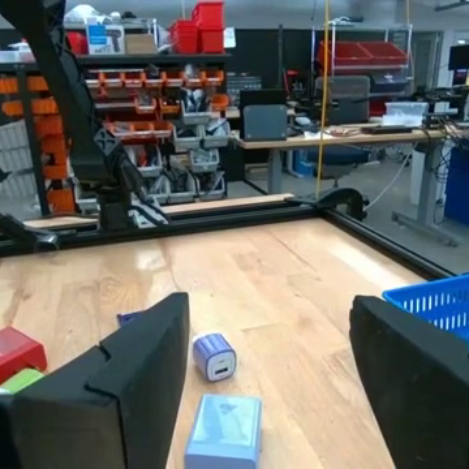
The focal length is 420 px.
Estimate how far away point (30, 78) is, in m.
2.251
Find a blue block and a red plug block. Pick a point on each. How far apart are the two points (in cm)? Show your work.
Blue block: pixel (223, 440), depth ≈ 26.5 cm
Red plug block: pixel (7, 352), depth ≈ 36.2 cm
Offset across the image ≈ 19.0 cm
Depth offset = 36.2 - 26.5 = 9.7 cm
Total distance = √(offset across the image² + depth offset²) = √(19.0² + 9.7²) = 21.3 cm
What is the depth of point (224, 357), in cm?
35.4
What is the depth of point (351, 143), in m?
2.402
